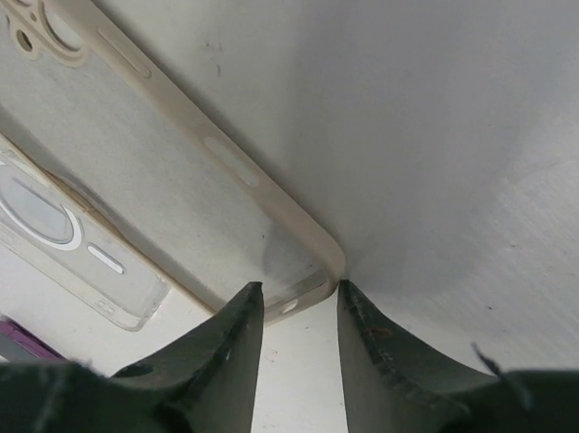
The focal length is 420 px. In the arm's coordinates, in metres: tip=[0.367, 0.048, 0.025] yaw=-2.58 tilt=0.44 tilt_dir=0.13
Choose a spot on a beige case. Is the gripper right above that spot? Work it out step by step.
Beige case: at (19, 75)
Spot straight below the gripper: (309, 274)
Gap right in the picture ≈ -0.110 m
Gap up in the picture ≈ 0.060 m
Picture right, in the arm's axes = (cos(yaw), sin(yaw)) = (cos(-2.58), sin(-2.58)) = (-0.846, -0.533)
Picture up, in the arm's axes = (-sin(yaw), cos(yaw)) = (0.533, -0.846)
Move = gap right * picture right + gap up * picture up = -0.110 * (-0.846, -0.533) + 0.060 * (0.533, -0.846) = (0.125, 0.008) m
Goal = tip + move = (0.367, 0.048) + (0.125, 0.008) = (0.492, 0.056) m
Distance to move = sqrt(0.125^2 + 0.008^2) = 0.125 m
Lined up (within 0.02 m)? 0.125 >= 0.02, so no
